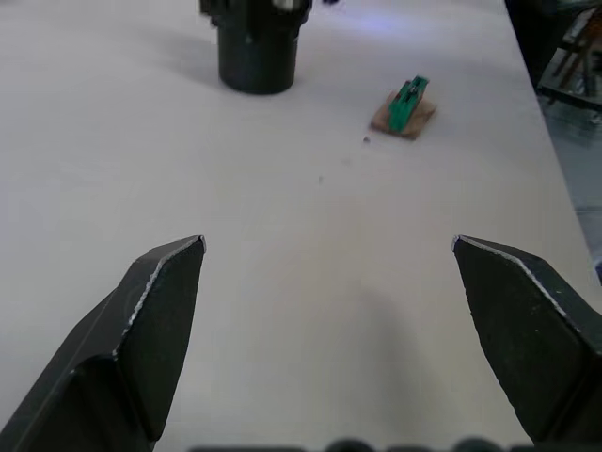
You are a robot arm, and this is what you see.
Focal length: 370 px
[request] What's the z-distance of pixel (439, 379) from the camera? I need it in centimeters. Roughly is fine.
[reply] Looks like 12 cm.
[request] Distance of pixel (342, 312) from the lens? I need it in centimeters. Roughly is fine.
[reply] Around 13 cm.
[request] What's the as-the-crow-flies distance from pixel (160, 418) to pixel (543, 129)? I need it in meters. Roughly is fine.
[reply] ~0.26 m
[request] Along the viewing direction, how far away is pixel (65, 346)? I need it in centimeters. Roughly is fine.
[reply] About 6 cm.
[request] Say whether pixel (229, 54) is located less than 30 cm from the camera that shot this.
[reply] yep
